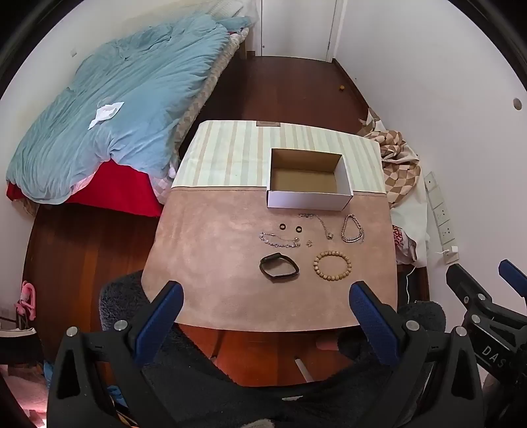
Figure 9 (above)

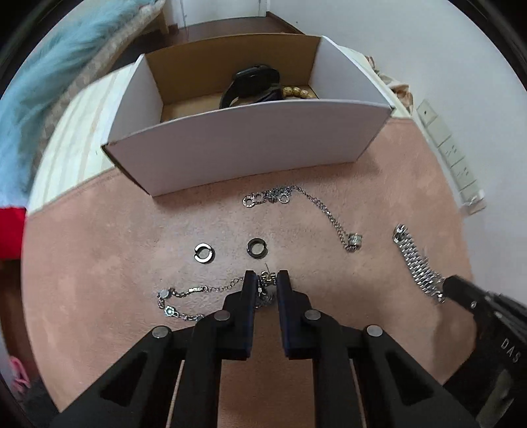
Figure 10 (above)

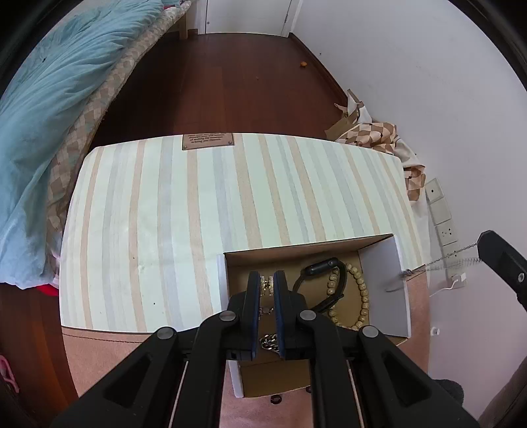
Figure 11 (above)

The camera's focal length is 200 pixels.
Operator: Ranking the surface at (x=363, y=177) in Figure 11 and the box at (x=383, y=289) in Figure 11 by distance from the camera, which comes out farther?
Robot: the surface at (x=363, y=177) in Figure 11
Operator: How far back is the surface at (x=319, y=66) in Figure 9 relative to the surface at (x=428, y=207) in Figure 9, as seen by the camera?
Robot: 99.7 cm
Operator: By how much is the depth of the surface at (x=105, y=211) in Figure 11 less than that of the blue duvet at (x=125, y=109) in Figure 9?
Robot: 20.1 cm
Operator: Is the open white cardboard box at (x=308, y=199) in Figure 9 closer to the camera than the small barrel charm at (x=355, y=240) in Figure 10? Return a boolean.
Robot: false
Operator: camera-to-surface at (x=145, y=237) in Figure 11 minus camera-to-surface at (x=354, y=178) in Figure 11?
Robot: -8.4 cm
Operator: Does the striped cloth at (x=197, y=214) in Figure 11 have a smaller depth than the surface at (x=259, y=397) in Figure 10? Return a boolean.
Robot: false
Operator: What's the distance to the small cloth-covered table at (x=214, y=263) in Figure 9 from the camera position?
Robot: 40.6 cm
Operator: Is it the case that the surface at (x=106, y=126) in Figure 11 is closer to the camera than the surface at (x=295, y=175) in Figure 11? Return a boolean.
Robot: false
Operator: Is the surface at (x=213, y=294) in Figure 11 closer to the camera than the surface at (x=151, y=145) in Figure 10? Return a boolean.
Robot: false
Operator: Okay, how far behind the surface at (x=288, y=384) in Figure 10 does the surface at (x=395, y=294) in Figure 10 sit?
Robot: 2.3 cm
